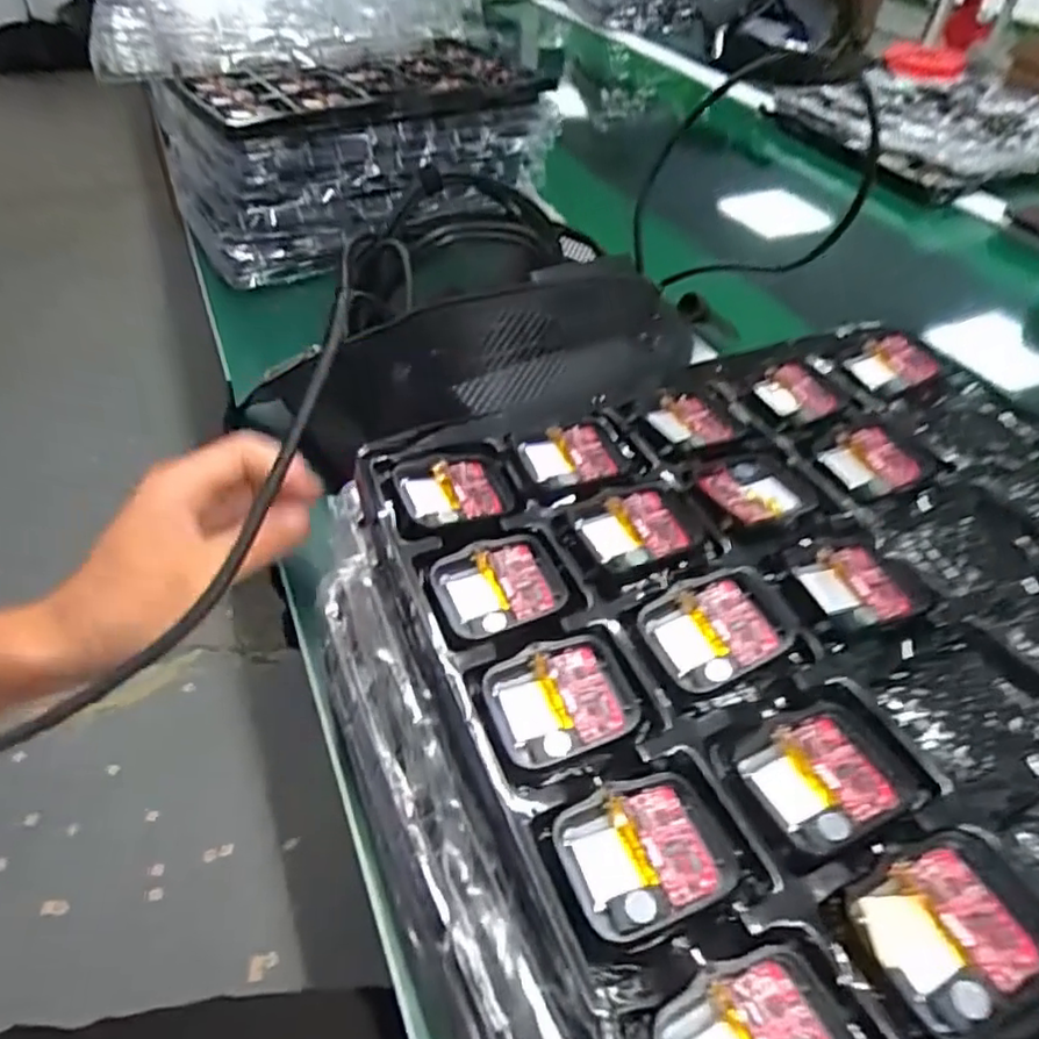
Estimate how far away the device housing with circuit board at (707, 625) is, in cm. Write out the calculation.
Endpoints: (659, 664), (776, 594)
True span: about 4.5 cm
Apparent span = sqrt((776 - 659)^2 + (664 - 594)^2) = 136 px
Focal length: about 740 px
Depth = focal length * true span / apparent span = 740 * 4.5 / 136 = 24.5 cm
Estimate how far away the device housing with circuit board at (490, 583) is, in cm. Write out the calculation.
Endpoints: (440, 609), (555, 567)
True span: about 4.3 cm
Apparent span = sqrt((555 - 440)^2 + (609 - 567)^2) = 122 px
Depth = focal length * true span / apparent span = 740 * 4.3 / 122 = 26.1 cm
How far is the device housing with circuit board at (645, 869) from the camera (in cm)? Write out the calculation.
Endpoints: (575, 899), (719, 827)
True span: about 4.3 cm
Apparent span = sqrt((719 - 575)^2 + (899 - 827)^2) = 161 px
Depth = focal length * true span / apparent span = 740 * 4.3 / 161 = 19.8 cm
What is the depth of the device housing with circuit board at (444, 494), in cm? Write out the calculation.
Endpoints: (401, 501), (498, 482)
True span: about 3.9 cm
Apparent span = sqrt((498 - 401)^2 + (501 - 482)^2) = 99 px
Depth = focal length * true span / apparent span = 740 * 3.9 / 99 = 29.2 cm
